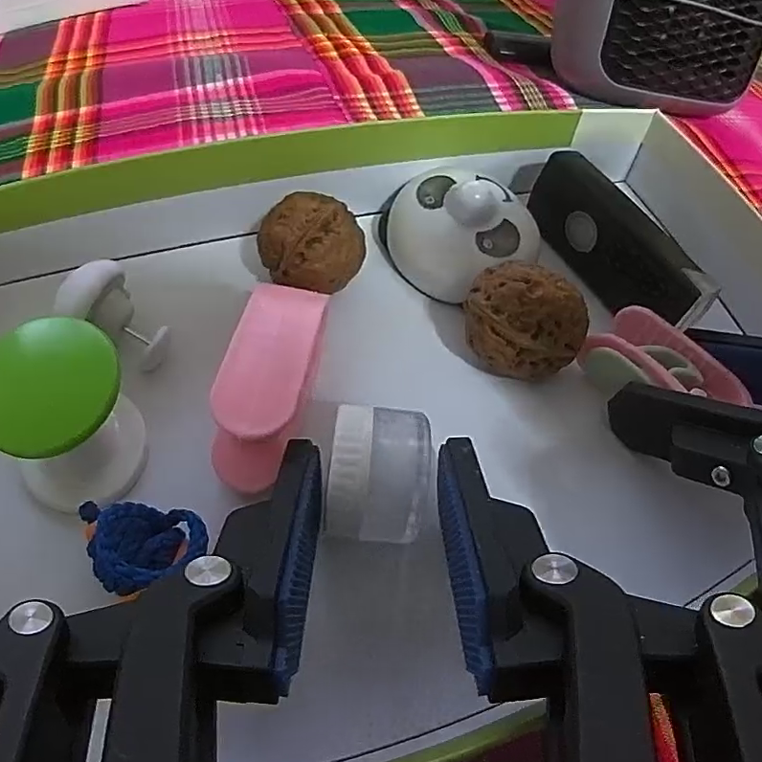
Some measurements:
Question: Which edge of the image, right or left, should be trimmed inward to remove the pink clamp while keeping the white round toy?
Answer: left

Question: If someone pokes the left side of the pink clamp from the camera's perspective, does it slide farther or closer with respect to the white round toy?
Answer: closer

Question: The green-topped knob would end up on which side, left or right, if the picture were turned through 180°?
Answer: right

Question: Would the green-topped knob have to shift right in the image to move horizontally toward the white lid?
Answer: yes

